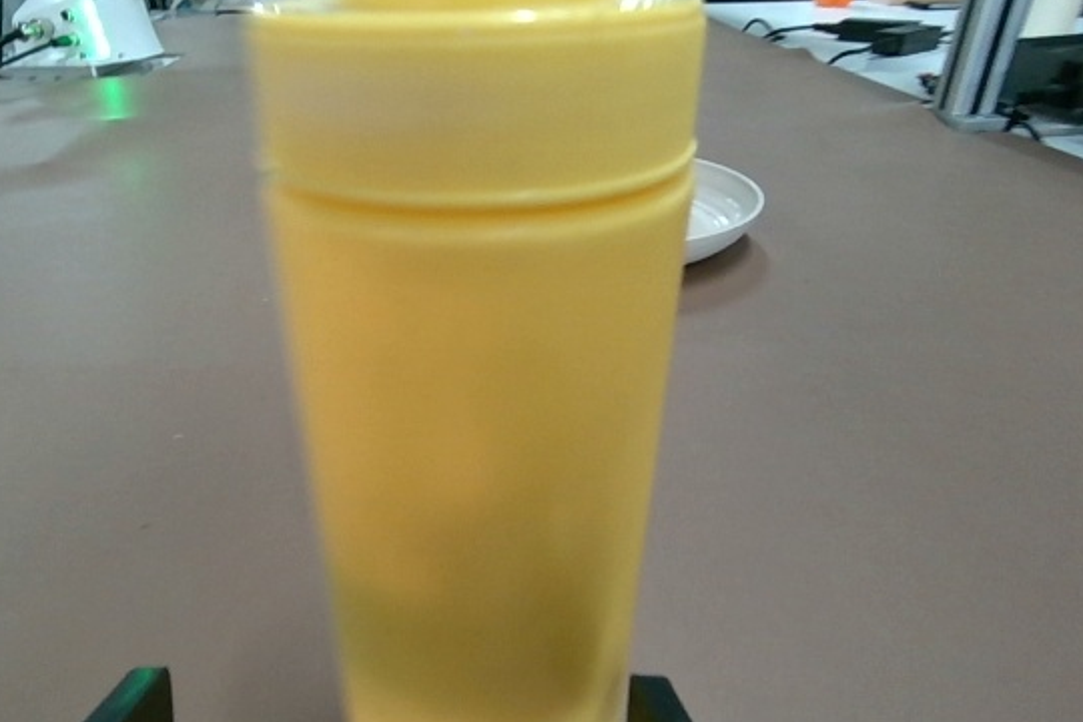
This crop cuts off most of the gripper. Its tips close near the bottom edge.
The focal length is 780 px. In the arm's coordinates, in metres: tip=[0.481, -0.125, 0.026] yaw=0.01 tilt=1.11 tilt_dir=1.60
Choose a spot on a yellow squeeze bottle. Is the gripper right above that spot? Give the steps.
Yellow squeeze bottle: pixel (478, 119)
Going straight down, the gripper lands at: (406, 690)
Gap right in the picture ≈ 0.018 m
Gap up in the picture ≈ -0.022 m (measured parallel to the ground, though from here the point appears above the landing spot)
Picture right, in the arm's axes = (cos(yaw), sin(yaw)) = (cos(0.01), sin(0.01)) = (1.000, 0.010)
Picture up, in the arm's axes = (-sin(yaw), cos(yaw)) = (-0.010, 1.000)
Move = gap right × picture right + gap up × picture up = 0.018 × (1.000, 0.010) + (-0.022) × (-0.010, 1.000) = (0.018, -0.022) m
New position = tip + move = (0.481, -0.125) + (0.018, -0.022) = (0.499, -0.147) m
Length of the move = √(0.018² + (-0.022)²) = 0.028 m
Lined up (within 0.02 m)? 0.028 ≥ 0.02, so no
